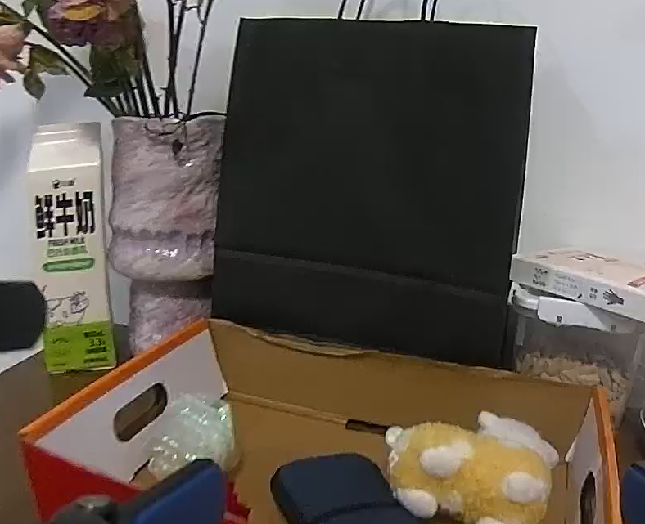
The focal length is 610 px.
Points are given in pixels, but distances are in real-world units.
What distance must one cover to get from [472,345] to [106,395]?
0.894 feet

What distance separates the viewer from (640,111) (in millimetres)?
478

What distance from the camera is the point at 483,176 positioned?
1.398ft

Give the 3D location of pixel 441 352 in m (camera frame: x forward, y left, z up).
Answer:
(0.466, -0.093, -0.071)

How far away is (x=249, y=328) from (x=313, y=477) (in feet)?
0.631

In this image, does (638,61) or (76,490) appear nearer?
(76,490)

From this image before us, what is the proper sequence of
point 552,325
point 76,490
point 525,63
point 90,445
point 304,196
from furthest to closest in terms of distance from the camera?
point 304,196, point 552,325, point 525,63, point 90,445, point 76,490

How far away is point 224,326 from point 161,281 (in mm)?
81

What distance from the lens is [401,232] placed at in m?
0.463

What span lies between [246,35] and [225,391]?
30.4 cm

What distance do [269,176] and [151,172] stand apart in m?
0.108

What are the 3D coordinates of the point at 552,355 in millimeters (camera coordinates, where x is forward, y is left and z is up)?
(456, -182, -73)

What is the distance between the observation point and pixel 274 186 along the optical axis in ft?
1.639

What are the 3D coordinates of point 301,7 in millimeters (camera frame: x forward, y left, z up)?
(570, 28, 253)

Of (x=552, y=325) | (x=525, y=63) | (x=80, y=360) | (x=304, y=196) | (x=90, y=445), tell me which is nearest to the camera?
(x=90, y=445)

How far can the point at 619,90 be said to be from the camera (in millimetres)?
481

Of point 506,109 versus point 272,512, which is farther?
point 506,109

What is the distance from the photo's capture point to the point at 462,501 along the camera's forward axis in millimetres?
328

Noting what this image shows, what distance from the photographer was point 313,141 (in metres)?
0.480

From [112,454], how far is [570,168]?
44.3 cm

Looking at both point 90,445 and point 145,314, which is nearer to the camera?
point 90,445

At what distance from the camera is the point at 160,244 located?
20.93 inches

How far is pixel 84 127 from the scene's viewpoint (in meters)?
0.546
